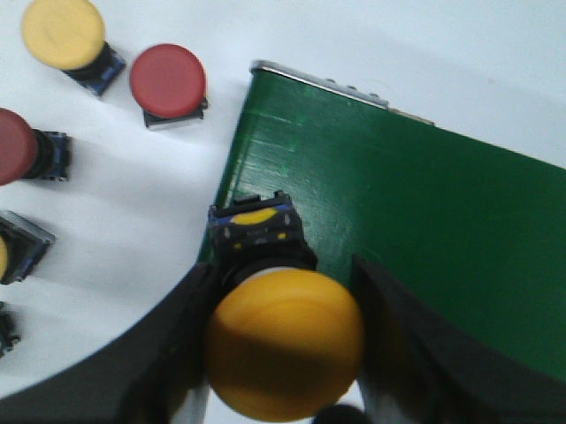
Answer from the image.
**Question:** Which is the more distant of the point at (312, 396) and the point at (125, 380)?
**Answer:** point at (312, 396)

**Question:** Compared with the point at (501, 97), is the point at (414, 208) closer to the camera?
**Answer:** yes

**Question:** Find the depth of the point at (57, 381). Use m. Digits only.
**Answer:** 0.066

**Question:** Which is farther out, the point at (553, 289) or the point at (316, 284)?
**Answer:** point at (553, 289)

